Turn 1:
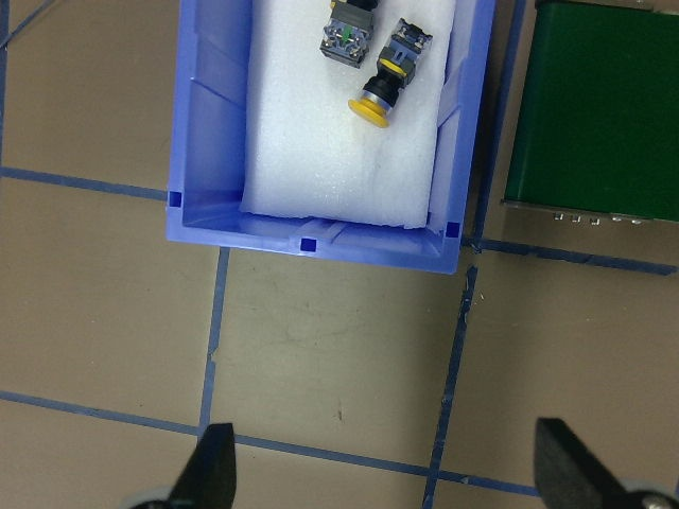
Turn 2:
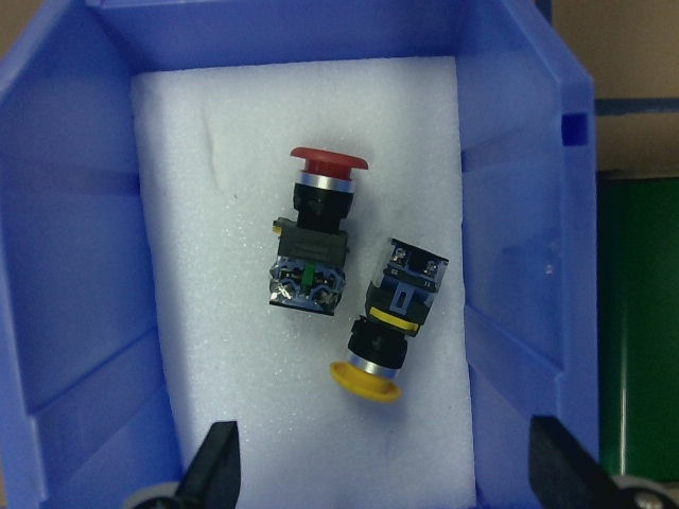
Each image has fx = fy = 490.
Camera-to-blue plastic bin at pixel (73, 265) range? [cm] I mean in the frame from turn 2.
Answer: 19.6
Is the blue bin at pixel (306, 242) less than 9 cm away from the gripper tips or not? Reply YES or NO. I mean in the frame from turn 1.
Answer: NO.
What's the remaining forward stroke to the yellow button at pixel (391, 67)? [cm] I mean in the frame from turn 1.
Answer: 24.5
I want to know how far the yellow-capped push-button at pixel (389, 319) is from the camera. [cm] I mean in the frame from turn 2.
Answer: 23.6
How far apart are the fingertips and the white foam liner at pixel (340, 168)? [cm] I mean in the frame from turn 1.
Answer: 30.1
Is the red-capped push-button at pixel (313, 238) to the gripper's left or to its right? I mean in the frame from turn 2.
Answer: left
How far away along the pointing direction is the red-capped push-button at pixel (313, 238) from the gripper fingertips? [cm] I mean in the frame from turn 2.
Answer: 8.4
